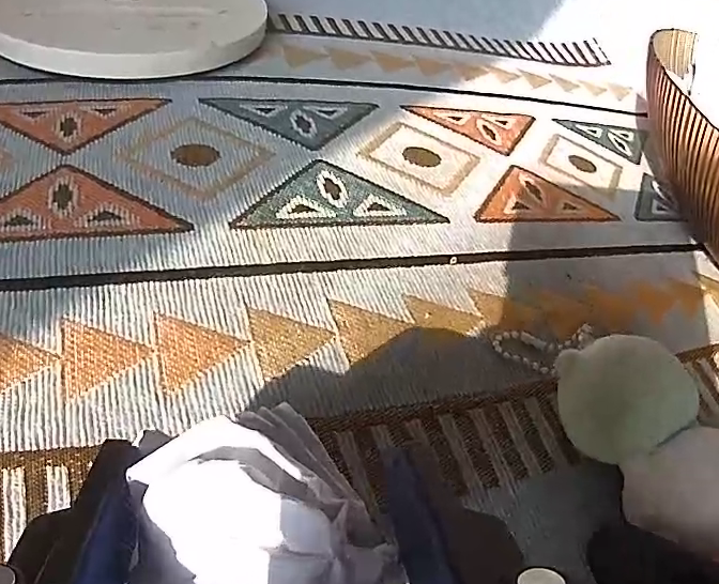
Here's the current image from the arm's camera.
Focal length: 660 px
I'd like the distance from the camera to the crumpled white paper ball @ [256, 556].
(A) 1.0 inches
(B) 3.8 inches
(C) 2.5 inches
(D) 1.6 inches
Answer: B
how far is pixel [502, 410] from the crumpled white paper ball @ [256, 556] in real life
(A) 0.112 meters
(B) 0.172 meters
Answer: A
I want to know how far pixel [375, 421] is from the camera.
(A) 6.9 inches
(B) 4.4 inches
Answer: A
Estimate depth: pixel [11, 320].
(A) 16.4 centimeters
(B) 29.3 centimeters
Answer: A
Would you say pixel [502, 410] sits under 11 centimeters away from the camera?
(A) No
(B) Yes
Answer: A
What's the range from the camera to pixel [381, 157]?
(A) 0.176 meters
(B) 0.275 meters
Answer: B
